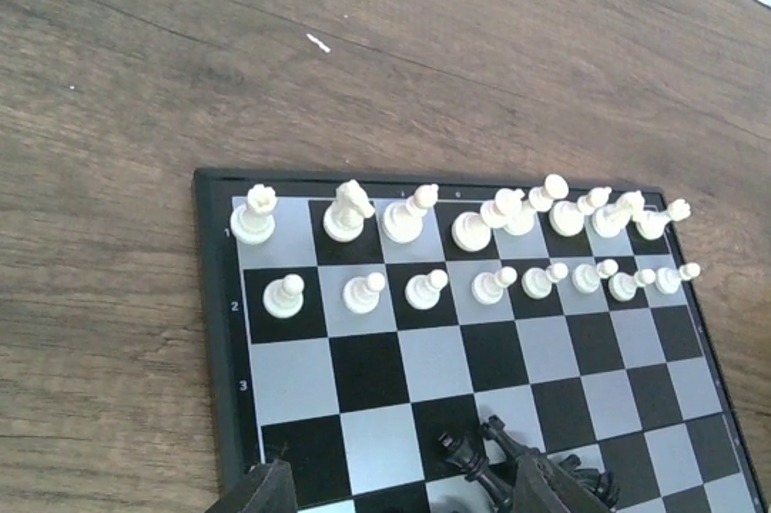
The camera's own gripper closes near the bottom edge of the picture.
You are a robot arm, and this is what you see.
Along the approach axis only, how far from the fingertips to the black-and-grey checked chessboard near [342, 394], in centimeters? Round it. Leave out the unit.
12
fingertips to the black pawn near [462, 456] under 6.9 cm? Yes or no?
No.
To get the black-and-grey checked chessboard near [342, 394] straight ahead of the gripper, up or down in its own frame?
down
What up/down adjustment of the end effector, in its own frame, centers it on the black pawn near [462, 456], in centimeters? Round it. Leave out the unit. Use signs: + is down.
9
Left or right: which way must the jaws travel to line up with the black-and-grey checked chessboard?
left
